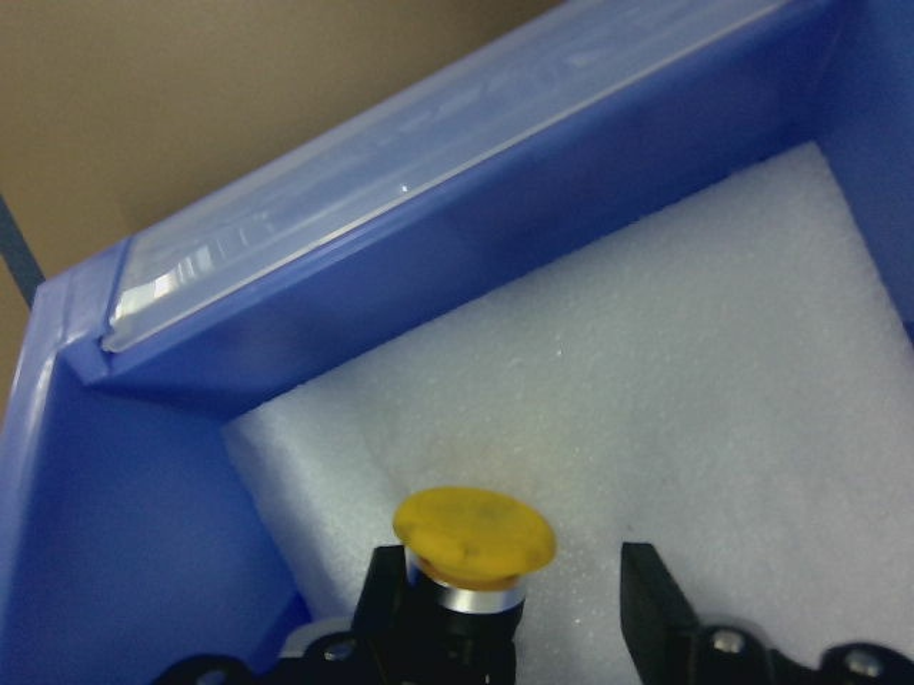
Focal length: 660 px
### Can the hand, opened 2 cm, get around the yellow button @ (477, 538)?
no

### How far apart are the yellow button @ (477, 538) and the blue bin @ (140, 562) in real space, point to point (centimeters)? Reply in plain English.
The straight-line distance between the yellow button @ (477, 538) and the blue bin @ (140, 562) is 7.4 cm.

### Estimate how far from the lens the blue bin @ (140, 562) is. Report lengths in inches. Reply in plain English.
The distance from the camera to the blue bin @ (140, 562) is 5.6 in.

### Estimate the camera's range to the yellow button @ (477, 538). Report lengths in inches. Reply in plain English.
The yellow button @ (477, 538) is at a depth of 5.9 in.

